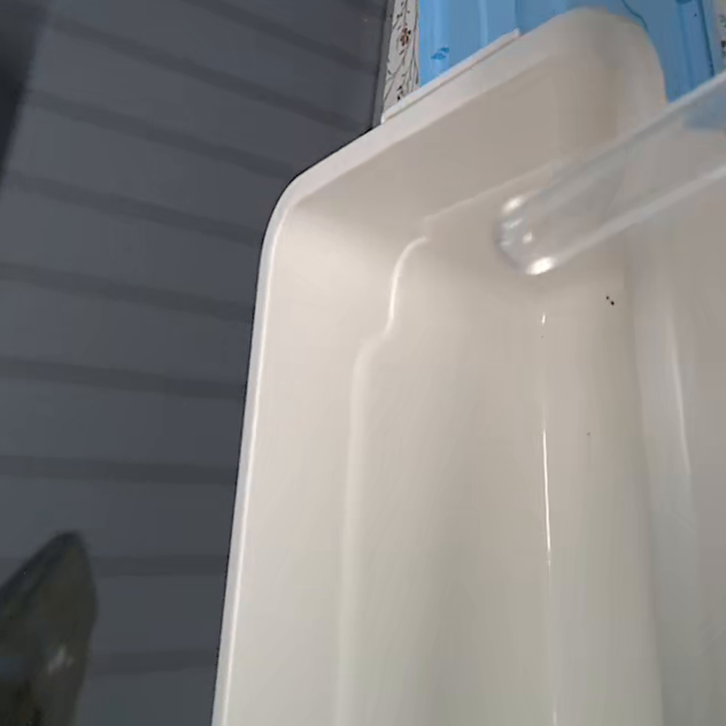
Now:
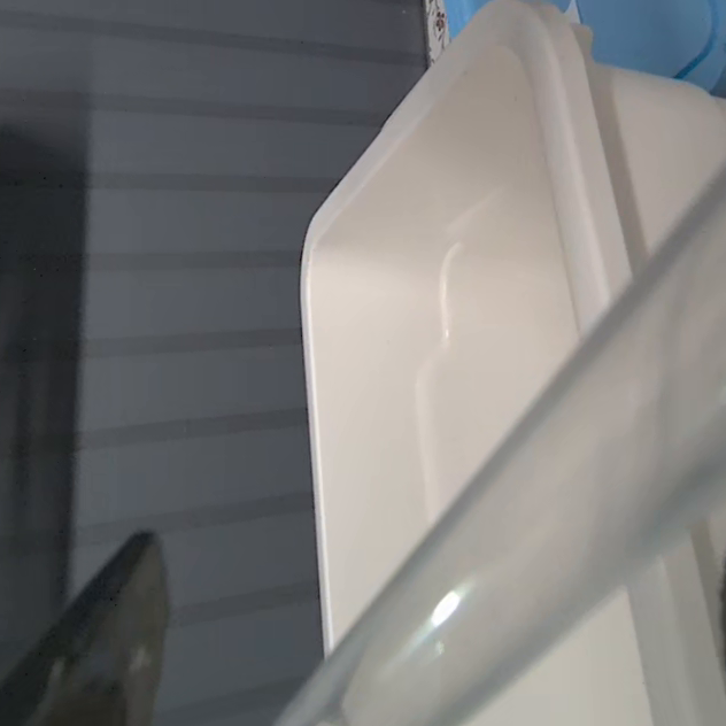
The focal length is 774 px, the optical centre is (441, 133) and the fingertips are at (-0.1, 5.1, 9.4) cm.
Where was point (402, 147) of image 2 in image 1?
[427, 128]
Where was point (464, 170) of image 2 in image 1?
[466, 166]
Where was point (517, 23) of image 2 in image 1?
[606, 32]
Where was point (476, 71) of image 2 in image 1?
[542, 70]
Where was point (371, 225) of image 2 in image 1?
[355, 198]
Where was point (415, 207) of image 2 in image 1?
[401, 191]
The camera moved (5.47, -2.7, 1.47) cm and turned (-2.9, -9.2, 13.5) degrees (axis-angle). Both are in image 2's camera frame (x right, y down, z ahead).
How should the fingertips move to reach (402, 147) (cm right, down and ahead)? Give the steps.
Same point in image 1: (427, 128)
Lens distortion: small
Corrected for the turn = (427, 128) rotated by (2.9, 9.2, -13.5) degrees = (546, 78)
Shift in x = 546 - 402 = 144 px
Pixels from centre = 546 - 441 = 105 px
Depth = (focal length × move right - pixels from centre × move ahead) / shift = (774 × 5.47 - 105 × 1.47) / 144 = (4233.78 - 154.35) / 144 = 4079.43 / 144 = 28.3 cm
Right of the camera = (x - centre x) × depth / focal length = (402 - 441) × 28.3 / 774 = -1.4 cm
Down from the camera = (y - centre y) × depth / focal length = (147 - 133) × 28.3 / 774 = 0.5 cm
From the fingertips = (right, down, depth) - fingertips = (-1.4, 0.5, 28.3) - (-0.1, 5.1, 9.4) = (-1.3, -4.6, 18.9) cm
Between the fingers? no
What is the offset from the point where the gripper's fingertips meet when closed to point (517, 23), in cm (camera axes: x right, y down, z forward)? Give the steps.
Same point in image 1: (606, 32)
Lens distortion: small
Corrected for the turn = (606, 32) rotated by (2.9, 9.2, -13.5) degrees = (708, -67)
Shift in x = 708 - 517 = 191 px
Pixels from centre = 708 - 441 = 267 px
Depth = (focal length × move right - pixels from centre × move ahead) / shift = (774 × 5.47 - 267 × 1.47) / 191 = (4233.78 - 392.49) / 191 = 3841.29 / 191 = 20.1 cm
Right of the camera ≈ 2.0 cm
Down from the camera ≈ -2.7 cm
From the fingertips = (right, down, depth) - fingertips = (2.0, -2.7, 20.1) - (-0.1, 5.1, 9.4) = (2.1, -7.8, 10.7) cm
Between the fingers? no
